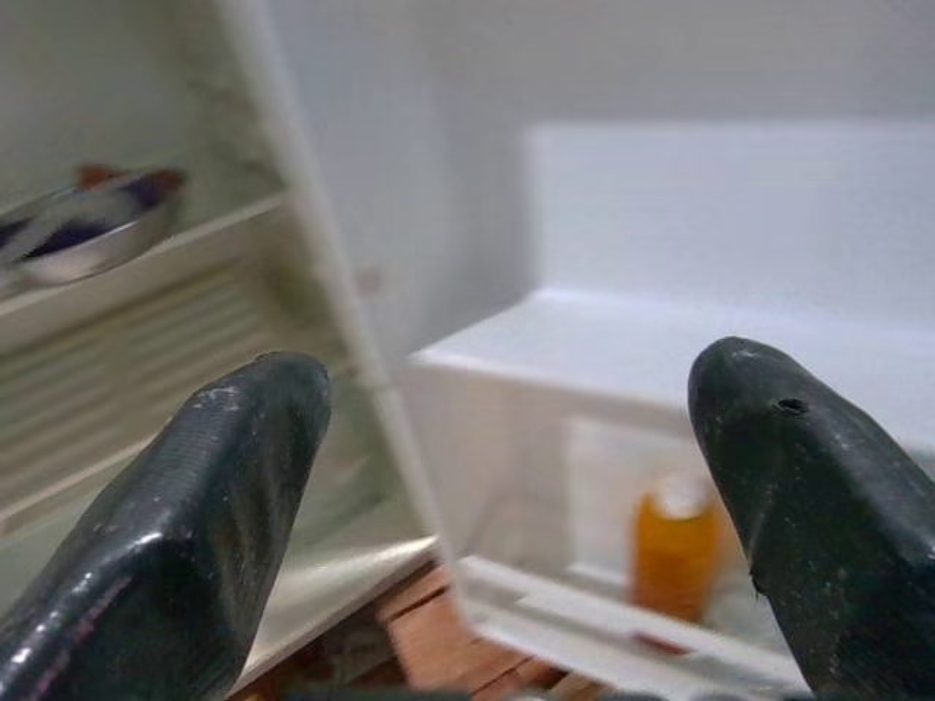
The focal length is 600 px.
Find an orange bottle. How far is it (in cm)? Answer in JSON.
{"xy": [677, 529], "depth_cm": 40.7}
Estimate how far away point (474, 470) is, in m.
0.466
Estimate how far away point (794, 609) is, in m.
0.074
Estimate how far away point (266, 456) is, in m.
0.075
